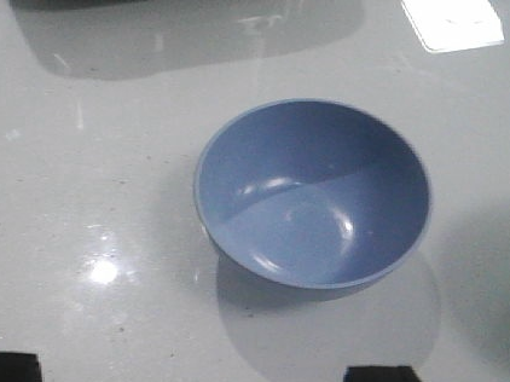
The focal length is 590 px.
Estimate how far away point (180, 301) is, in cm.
36.2
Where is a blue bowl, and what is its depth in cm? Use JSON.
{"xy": [313, 192], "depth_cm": 39.5}
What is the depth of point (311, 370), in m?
0.340
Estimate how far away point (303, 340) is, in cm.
34.9
